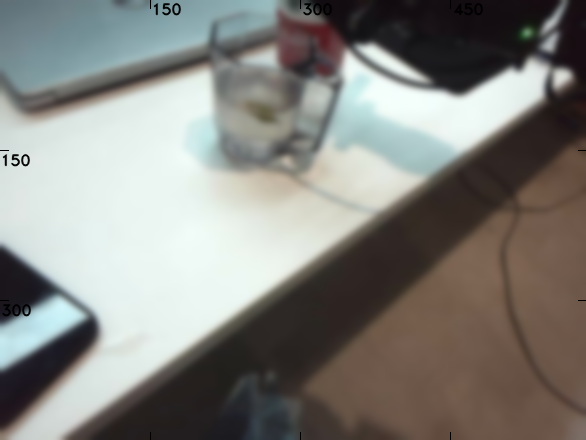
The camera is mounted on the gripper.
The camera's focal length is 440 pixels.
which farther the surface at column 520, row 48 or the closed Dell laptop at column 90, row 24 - the closed Dell laptop at column 90, row 24
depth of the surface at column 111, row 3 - 19.3 inches
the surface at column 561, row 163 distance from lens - 67.6 inches
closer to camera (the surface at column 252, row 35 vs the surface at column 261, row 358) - the surface at column 252, row 35
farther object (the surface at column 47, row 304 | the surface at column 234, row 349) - the surface at column 234, row 349
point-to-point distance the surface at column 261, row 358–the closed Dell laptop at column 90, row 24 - 32.5 inches
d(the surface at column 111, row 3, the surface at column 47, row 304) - 14.1 inches
